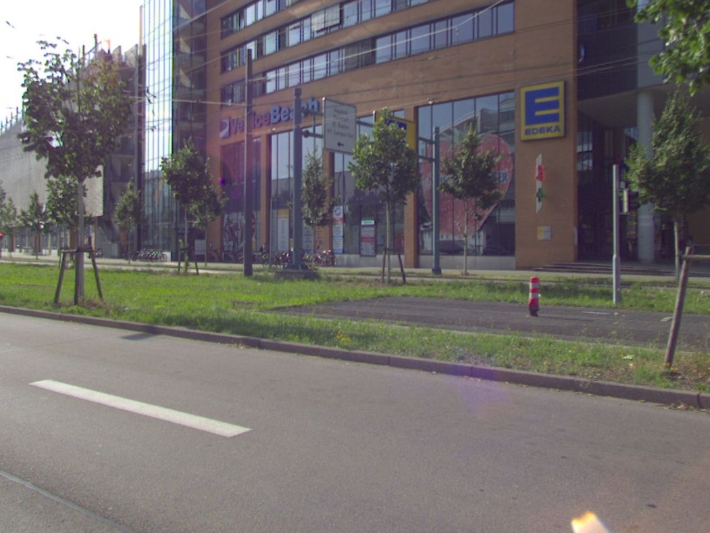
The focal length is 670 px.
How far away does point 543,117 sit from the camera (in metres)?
39.1

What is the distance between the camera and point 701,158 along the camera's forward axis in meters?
28.8

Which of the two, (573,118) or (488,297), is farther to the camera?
(573,118)

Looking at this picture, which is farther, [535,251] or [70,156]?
[535,251]

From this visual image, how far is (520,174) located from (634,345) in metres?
31.3

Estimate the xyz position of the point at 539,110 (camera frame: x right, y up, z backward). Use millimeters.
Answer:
(10318, 8592, -39257)

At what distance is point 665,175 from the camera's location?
1130 inches

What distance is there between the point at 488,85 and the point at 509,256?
1132 centimetres

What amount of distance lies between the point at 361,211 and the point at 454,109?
957 cm

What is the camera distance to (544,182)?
3947 centimetres

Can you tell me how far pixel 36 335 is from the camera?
10178mm

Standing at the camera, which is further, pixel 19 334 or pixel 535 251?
pixel 535 251

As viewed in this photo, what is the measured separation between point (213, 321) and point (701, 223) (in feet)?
220

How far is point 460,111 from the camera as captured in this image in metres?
47.7

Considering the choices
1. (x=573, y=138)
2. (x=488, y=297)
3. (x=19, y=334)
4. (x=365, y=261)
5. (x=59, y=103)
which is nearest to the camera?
(x=19, y=334)

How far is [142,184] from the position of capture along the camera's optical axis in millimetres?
66477

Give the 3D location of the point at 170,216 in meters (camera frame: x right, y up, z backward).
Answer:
(-17.18, 4.47, -61.17)

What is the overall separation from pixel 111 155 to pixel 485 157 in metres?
23.5

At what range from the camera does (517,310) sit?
54.1 ft

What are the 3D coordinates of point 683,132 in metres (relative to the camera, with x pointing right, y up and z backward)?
(12.99, 5.24, -28.40)

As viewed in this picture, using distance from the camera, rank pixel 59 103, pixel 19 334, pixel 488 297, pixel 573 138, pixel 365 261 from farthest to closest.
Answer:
1. pixel 365 261
2. pixel 573 138
3. pixel 488 297
4. pixel 59 103
5. pixel 19 334

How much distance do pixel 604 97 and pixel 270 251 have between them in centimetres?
2228

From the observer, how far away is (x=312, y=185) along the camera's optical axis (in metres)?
40.4
